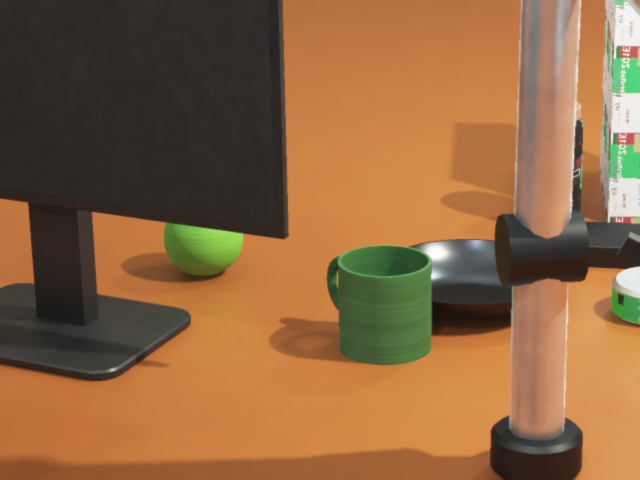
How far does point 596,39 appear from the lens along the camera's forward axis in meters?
2.833

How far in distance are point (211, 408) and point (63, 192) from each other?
0.858 feet

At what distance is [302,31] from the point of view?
2.924 metres

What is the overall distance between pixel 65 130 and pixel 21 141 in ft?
0.172

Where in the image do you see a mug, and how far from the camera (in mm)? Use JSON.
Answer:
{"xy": [383, 303], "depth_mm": 1619}

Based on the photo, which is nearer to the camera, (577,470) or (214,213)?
(577,470)

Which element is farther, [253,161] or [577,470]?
[253,161]

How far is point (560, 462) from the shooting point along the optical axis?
4.598ft

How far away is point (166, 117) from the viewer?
1589 millimetres

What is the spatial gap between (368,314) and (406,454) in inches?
7.63

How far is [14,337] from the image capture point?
169.3cm

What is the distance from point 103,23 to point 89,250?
236 millimetres

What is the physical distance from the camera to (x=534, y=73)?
1305mm

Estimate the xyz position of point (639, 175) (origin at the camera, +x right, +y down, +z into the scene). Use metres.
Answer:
(0.352, -0.071, 1.974)

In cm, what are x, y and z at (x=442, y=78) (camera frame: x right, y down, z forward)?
(17.9, -23.6, 262.0)

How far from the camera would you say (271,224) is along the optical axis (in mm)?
1576

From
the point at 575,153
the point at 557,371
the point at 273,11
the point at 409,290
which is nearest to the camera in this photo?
the point at 557,371

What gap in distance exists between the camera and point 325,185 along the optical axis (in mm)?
2149
